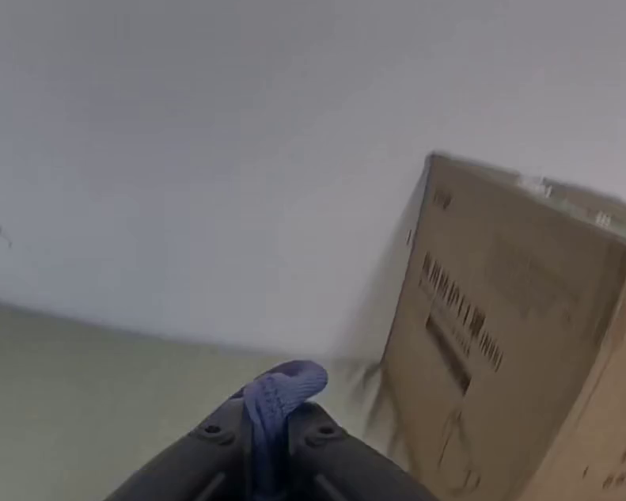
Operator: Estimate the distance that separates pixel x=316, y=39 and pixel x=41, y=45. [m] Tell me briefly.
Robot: Looks like 0.584 m.
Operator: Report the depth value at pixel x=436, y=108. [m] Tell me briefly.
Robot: About 0.894 m.
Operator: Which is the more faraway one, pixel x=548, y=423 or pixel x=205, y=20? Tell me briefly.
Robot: It would be pixel x=205, y=20.
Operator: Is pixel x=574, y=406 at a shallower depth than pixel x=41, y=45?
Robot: Yes
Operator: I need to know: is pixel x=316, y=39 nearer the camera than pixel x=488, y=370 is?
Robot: No
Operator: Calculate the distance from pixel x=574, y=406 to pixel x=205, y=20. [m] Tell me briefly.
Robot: Somewhere around 0.872 m.
